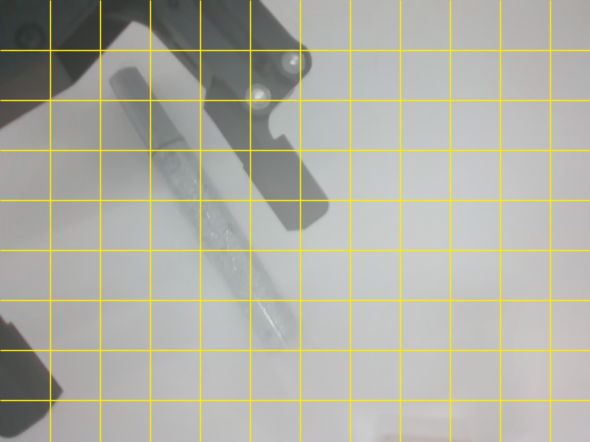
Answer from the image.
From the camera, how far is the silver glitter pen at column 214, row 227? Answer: About 19.1 cm
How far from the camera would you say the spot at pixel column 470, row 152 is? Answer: About 21.2 cm
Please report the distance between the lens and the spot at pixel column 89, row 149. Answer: About 20.7 cm
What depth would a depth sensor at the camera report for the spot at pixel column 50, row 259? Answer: About 19.9 cm
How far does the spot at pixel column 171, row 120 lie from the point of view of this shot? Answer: About 21.0 cm
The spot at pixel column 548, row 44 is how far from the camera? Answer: About 22.0 cm
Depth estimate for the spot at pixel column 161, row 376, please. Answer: About 19.4 cm
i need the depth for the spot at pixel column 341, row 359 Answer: About 19.7 cm
